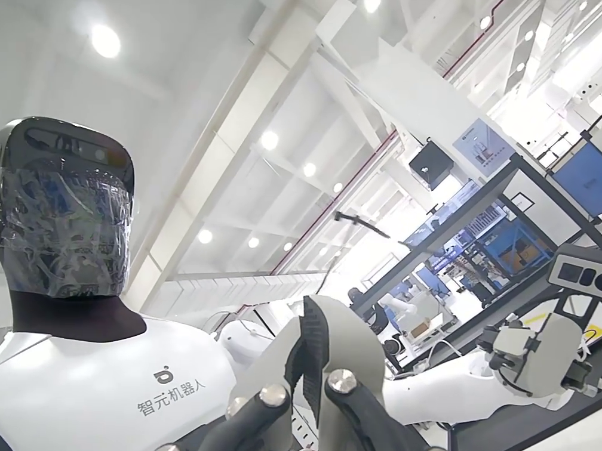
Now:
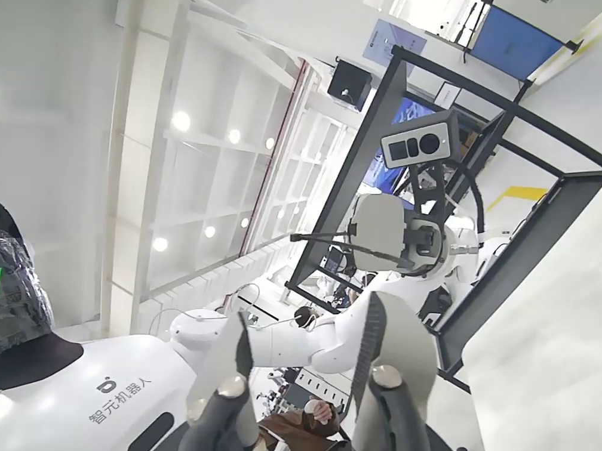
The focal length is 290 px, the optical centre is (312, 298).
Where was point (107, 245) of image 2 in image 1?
[159, 220]
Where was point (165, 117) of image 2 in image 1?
[258, 131]
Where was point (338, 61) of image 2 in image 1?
[429, 141]
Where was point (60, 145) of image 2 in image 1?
[159, 120]
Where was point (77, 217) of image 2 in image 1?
[145, 186]
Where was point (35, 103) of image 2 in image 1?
[154, 78]
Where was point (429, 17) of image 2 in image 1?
[519, 131]
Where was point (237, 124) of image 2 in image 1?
[316, 160]
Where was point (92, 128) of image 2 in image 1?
[193, 118]
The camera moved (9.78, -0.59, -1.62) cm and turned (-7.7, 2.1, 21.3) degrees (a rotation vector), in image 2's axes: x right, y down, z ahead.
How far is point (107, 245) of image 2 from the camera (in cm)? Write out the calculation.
Match in image 1: (159, 220)
Lens distortion: small
Without the rotation = (159, 220) rotated by (7.7, -2.1, -21.3) degrees = (114, 243)
Shift in x = 114 - 107 = 7 px, too small to triangulate
Estimated depth ~ 320.3 cm
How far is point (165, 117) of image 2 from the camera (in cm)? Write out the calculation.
Match in image 1: (258, 131)
Lens distortion: too large to triangulate
Estimated depth ~ 272.3 cm
